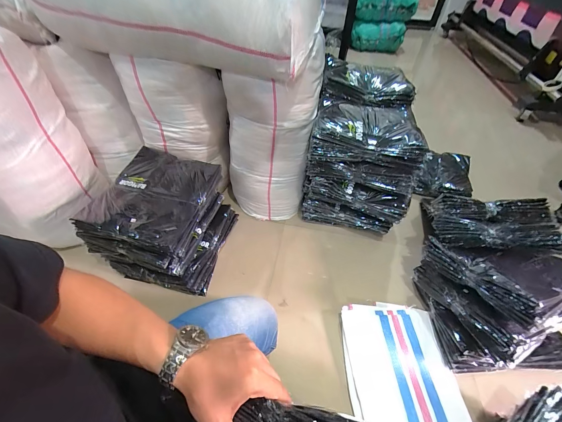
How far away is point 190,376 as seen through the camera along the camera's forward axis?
0.297 metres

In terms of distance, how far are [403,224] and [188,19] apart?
0.961 meters

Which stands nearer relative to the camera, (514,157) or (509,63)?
(514,157)

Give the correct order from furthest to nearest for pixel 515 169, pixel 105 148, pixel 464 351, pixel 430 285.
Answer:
pixel 515 169 → pixel 105 148 → pixel 430 285 → pixel 464 351

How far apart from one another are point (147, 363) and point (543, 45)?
7.338 ft

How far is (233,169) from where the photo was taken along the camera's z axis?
94.1 cm

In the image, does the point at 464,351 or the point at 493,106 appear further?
the point at 493,106

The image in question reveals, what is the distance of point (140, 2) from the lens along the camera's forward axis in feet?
1.759

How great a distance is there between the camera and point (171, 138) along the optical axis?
0.841 metres

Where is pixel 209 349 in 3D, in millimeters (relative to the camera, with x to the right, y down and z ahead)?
(-89, 173, 323)

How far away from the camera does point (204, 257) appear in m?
0.857

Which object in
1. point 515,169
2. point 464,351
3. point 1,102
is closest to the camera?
point 1,102

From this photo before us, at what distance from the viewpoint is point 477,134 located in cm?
162.4

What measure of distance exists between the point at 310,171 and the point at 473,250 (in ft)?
1.751

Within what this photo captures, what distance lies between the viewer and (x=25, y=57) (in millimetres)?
585

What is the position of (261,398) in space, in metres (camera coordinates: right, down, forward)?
(-0.023, 0.225, 0.310)

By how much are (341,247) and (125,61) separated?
0.873 meters

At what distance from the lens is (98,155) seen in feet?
2.966

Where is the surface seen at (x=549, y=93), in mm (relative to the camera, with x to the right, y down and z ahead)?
(1412, -616, 1355)

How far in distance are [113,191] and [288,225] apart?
607mm

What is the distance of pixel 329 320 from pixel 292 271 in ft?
0.645

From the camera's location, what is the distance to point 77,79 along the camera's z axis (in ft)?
2.330

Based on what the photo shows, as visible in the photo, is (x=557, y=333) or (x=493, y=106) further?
(x=493, y=106)
